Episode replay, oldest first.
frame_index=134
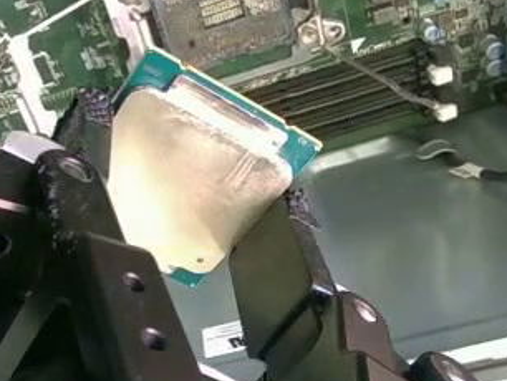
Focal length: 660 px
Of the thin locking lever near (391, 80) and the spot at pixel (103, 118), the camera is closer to the spot at pixel (103, 118).
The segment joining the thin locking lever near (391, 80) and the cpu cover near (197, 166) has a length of 208 millimeters.
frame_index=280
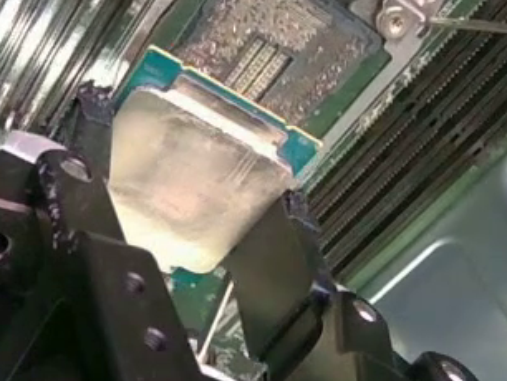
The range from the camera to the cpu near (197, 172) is 146 millimeters.
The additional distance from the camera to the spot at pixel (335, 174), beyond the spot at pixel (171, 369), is 156 millimeters.
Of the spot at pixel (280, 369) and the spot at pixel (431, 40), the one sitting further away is the spot at pixel (431, 40).
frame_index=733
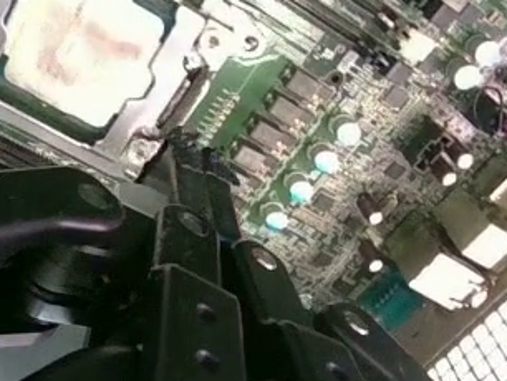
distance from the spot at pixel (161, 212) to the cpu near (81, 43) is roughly 103 millimeters
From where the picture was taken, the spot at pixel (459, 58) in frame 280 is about 213 millimeters away.
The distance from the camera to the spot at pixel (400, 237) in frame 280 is 250 millimeters.
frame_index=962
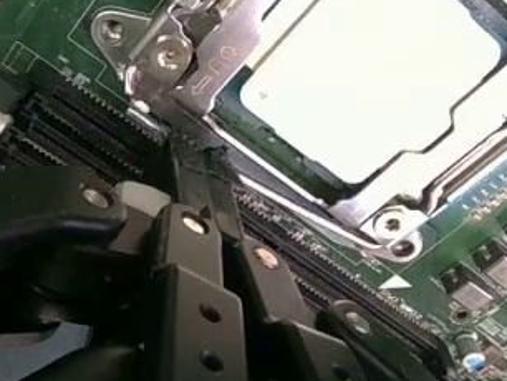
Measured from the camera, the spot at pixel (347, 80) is 145 millimeters away.
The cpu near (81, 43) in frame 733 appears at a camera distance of 202 millimeters.
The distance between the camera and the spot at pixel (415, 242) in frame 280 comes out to 252 millimeters.
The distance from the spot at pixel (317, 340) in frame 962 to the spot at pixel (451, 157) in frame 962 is 75 millimeters.
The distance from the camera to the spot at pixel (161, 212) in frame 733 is 121 millimeters.
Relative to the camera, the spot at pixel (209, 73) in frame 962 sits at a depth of 143 millimeters.
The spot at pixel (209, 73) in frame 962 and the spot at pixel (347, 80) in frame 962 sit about 29 millimeters from each other.
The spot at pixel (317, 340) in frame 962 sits 102 millimeters from the camera.
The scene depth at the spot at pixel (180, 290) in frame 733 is 94 millimeters.
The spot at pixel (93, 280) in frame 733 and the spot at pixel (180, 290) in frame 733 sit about 20 millimeters from each other.
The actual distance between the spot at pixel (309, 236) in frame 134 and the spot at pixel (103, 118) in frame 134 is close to 50 millimeters.
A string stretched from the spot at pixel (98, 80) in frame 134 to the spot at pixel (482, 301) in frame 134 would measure 193 millimeters.
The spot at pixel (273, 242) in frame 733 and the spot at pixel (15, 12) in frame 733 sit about 128 millimeters from each other.
